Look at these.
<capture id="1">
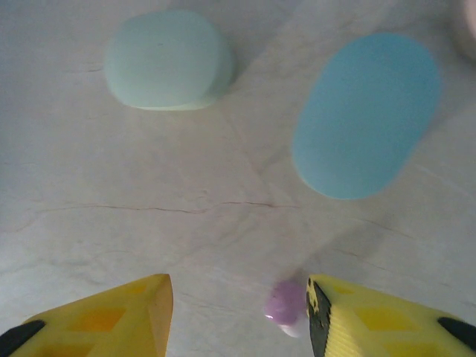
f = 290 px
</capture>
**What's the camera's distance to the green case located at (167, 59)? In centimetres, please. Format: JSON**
{"result_cm": 12.3}

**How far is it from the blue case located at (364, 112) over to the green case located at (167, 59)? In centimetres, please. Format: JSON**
{"result_cm": 8.1}

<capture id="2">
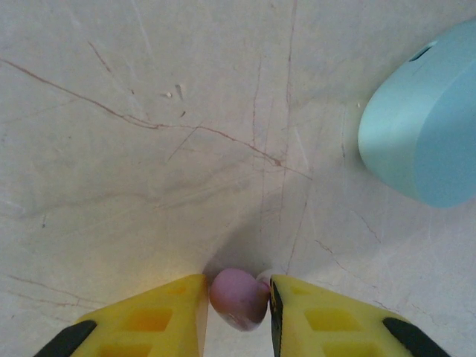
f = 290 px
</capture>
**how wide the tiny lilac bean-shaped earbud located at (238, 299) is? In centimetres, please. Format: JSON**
{"result_cm": 1.8}

